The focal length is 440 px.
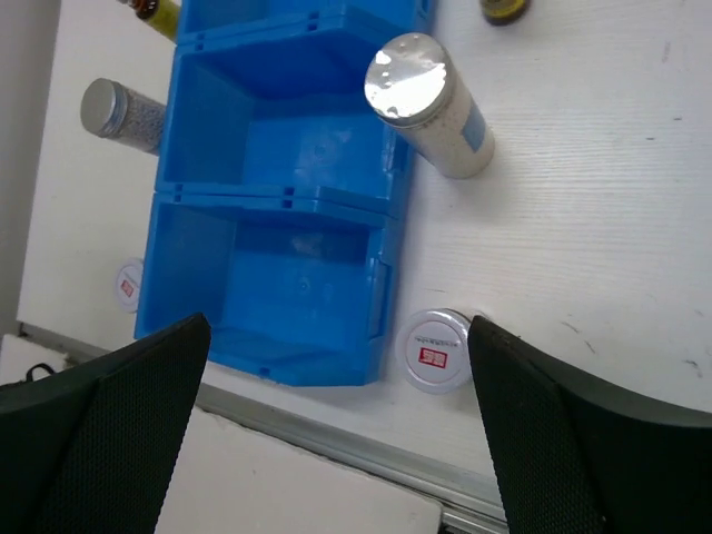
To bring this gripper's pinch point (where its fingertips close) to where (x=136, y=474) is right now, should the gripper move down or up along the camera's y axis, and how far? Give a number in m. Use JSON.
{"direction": "down", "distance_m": 0.030}

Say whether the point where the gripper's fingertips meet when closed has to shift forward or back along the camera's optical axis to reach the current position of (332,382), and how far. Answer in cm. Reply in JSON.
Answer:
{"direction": "forward", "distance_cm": 21.2}

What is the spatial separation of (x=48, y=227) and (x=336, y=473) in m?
0.655

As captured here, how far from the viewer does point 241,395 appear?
51.3cm

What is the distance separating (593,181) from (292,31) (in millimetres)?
282

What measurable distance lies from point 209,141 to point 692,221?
454 millimetres

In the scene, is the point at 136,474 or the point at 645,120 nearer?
the point at 136,474

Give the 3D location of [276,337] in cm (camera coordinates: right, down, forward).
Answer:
(-9.0, 7.2, 49.2)

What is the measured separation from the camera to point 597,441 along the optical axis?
69 mm

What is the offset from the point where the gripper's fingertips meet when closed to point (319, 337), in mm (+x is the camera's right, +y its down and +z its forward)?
(-33, 52, 316)

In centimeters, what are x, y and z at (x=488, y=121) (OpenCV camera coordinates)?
(12.1, -13.8, 39.5)

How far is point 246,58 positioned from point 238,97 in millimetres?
86

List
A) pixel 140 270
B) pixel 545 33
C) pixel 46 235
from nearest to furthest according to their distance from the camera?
pixel 545 33, pixel 140 270, pixel 46 235

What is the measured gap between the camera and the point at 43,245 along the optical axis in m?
0.742

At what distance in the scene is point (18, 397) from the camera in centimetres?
7.7

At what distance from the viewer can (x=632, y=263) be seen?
0.336 meters

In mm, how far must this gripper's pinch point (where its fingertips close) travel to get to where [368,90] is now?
196

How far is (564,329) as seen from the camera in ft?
1.166

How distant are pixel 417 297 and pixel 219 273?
9.52 inches

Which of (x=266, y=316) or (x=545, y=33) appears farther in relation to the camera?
(x=266, y=316)

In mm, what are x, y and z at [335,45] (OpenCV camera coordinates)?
(-18, -198, 375)

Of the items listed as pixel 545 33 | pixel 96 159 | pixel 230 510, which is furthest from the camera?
pixel 96 159

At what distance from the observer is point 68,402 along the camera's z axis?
76 mm

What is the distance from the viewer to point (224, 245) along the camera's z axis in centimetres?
51.6

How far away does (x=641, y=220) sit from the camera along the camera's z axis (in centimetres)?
33.4

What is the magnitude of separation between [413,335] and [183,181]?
0.298 m

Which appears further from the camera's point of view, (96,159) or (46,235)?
(46,235)
